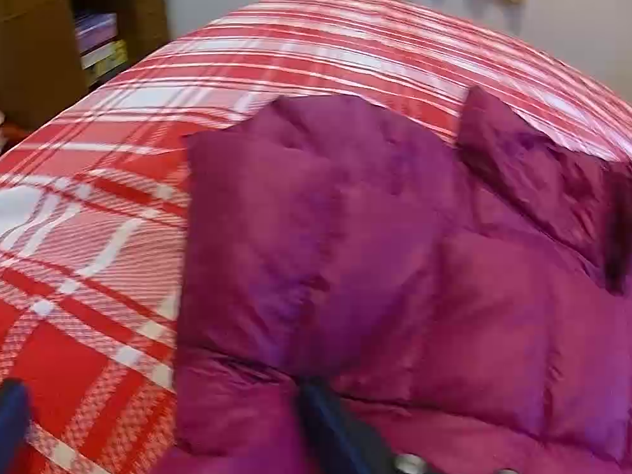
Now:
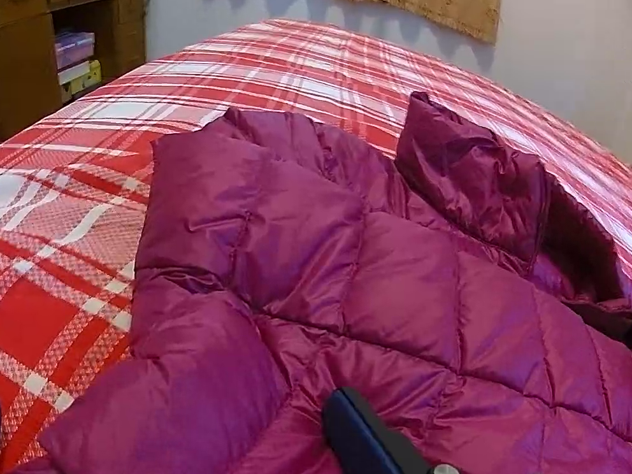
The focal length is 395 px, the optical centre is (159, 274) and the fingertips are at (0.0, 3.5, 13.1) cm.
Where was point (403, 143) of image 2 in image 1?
[468, 129]
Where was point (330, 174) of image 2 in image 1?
[397, 175]
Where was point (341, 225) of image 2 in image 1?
[423, 260]
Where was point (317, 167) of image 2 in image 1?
[384, 170]
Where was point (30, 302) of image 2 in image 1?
[53, 352]
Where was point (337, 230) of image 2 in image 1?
[417, 266]
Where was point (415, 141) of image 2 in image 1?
[479, 123]
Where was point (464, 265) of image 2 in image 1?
[556, 297]
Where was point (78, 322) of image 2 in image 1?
[109, 376]
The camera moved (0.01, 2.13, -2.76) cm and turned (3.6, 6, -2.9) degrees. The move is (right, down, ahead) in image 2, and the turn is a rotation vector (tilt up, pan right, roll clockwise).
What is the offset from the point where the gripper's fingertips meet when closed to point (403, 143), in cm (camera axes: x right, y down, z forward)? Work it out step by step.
Match in image 1: (468, 129)
Lens distortion: too large to triangulate
Depth ~ 21.5 cm
Right of the camera ~ 16.3 cm
Down from the camera ~ -8.7 cm
Offset = (right, down, depth) - fingertips = (16.3, -8.7, 21.5) - (0.0, 3.5, 13.1) = (16.3, -12.2, 8.4) cm
Is that point where the fingertips would close? no
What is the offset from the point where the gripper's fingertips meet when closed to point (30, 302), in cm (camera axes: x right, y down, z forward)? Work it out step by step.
Match in image 1: (53, 352)
Lens distortion: small
Corrected for the turn = (53, 352) rotated by (-3.6, -6, 2.9) degrees = (1, 375)
Shift in y = 375 - 302 = 73 px
Pixels from centre = 375 - 274 = 101 px
Depth = (focal length * move down - pixels from centre * move ahead) / shift = (395 * 2.13 - 101 * (-2.76)) / 73 = (841.35 - (-278.76)) / 73 = 1120.11 / 73 = 15.3 cm
Right of the camera ~ -5.2 cm
Down from the camera ~ 1.1 cm
Offset = (right, down, depth) - fingertips = (-5.2, 1.1, 15.3) - (0.0, 3.5, 13.1) = (-5.2, -2.4, 2.2) cm
Is that point where the fingertips would close? no
